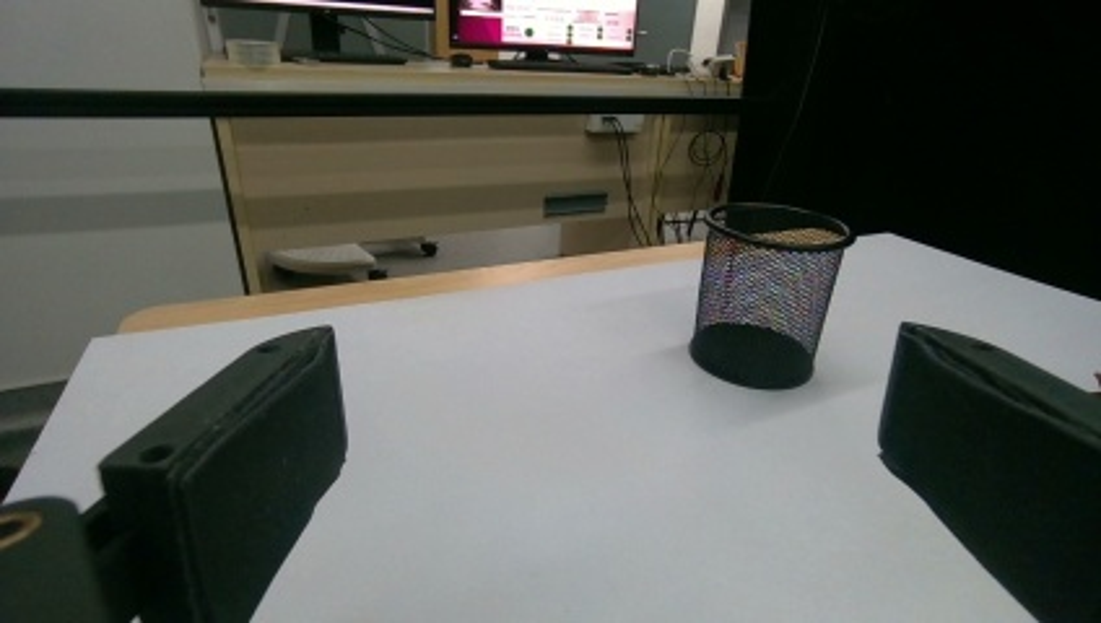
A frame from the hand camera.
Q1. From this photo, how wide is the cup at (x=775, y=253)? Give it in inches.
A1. 3

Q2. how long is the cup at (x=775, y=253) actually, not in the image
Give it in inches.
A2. 5

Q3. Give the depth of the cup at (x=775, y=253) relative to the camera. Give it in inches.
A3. 13

